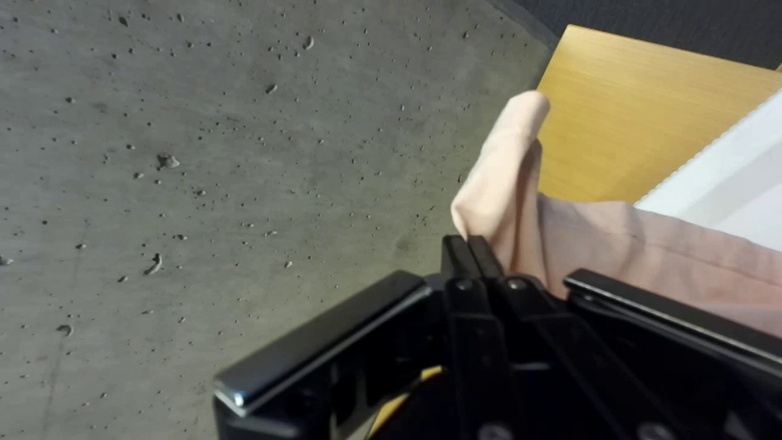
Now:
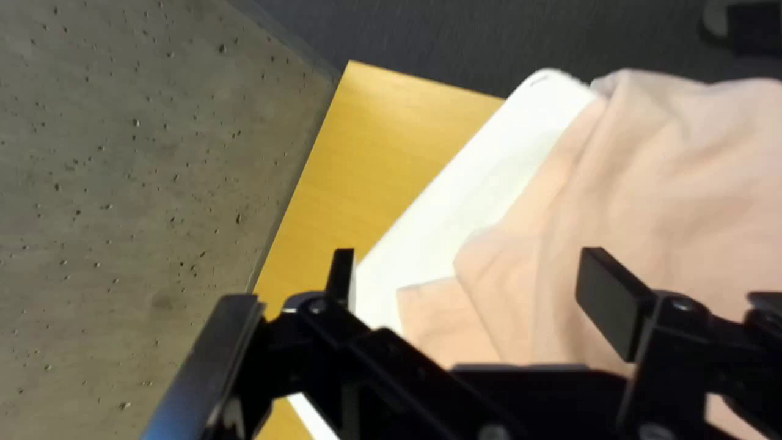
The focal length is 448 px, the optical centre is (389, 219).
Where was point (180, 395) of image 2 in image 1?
on the gripper
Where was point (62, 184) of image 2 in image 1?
[355, 159]
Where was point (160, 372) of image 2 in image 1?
hidden
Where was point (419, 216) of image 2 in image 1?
[662, 199]
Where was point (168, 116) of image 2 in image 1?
[422, 99]
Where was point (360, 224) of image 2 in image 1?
[569, 185]
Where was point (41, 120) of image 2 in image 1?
[349, 113]
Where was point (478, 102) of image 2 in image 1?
[713, 67]
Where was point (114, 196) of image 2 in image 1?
[383, 165]
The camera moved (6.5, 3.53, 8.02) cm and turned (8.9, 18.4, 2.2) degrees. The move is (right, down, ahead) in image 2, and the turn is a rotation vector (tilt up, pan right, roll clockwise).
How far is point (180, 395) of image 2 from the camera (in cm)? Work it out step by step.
In image 1: it moves with the camera, so can't triangulate
Depth by eye ≈ 8.5 cm
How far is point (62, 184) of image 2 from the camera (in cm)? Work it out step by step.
In image 1: (355, 159)
Lens distortion: small
With the camera's turn undone = (355, 159) rotated by (-8.9, -18.4, -2.2) degrees = (201, 232)
Parallax in x = 201 - 62 = 139 px
Pixels from centre = 201 - 389 = -188 px
Depth = (focal length · move right - pixels from centre · move ahead) / parallax = (448 · 6.5 - (-188) · 8.02) / 139 = (2912 - (-1507.76)) / 139 = 4419.76 / 139 = 31.8 cm
